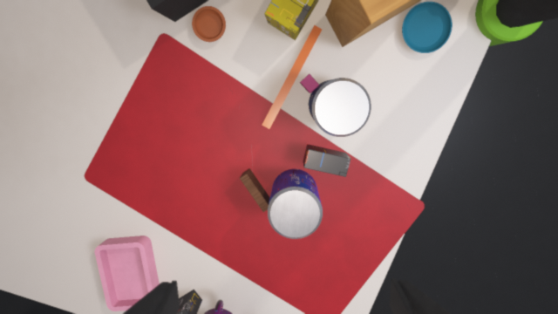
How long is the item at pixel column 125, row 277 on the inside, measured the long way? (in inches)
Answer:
Approx. 4 in
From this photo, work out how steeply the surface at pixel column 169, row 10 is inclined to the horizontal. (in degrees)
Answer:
Approx. 90 deg
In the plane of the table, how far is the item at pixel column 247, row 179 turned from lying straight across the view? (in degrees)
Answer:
Approx. 56 deg
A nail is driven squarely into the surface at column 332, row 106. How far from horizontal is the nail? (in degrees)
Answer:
Approx. 90 deg
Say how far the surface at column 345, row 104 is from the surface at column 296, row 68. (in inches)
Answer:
Approx. 5 in
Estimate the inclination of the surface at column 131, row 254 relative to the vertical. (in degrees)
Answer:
Approx. 90 deg
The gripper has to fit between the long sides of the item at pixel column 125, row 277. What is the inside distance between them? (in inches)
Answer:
Approx. 3 in
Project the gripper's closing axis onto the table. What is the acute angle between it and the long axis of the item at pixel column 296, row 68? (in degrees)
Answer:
Approx. 61 deg
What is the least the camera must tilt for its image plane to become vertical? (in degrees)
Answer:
Approx. 78 deg
